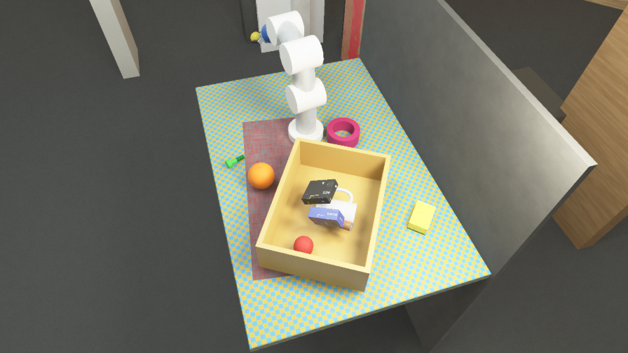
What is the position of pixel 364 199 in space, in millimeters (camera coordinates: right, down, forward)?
(158, 74, 1310)

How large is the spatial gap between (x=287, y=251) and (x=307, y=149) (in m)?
0.385

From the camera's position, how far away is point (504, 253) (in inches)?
42.94

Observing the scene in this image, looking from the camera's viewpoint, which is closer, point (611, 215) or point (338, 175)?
point (338, 175)

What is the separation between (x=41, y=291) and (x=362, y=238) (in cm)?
164.7

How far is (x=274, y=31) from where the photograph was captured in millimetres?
1378

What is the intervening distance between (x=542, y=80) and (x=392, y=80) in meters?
1.122

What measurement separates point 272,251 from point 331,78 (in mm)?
860

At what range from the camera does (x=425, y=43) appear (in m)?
1.232

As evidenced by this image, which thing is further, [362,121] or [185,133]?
[185,133]

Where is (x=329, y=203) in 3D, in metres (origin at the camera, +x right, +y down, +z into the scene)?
(0.045, 0.077, 1.181)

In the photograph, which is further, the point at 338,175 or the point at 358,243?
the point at 338,175

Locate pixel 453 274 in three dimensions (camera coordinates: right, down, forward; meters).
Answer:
(0.391, 0.275, 1.164)

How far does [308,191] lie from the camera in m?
1.223

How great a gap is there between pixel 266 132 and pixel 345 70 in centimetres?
46.6

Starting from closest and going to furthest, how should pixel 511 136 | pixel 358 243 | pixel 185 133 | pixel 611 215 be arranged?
pixel 511 136 < pixel 358 243 < pixel 611 215 < pixel 185 133

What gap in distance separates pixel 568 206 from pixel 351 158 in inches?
57.16

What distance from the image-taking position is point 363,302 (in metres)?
1.110

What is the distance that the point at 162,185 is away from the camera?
2.343 meters

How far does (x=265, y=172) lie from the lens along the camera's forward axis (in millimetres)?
1282

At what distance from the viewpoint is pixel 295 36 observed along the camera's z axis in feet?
4.165

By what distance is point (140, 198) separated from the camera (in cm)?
228.5

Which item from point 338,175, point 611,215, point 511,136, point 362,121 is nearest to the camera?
point 511,136
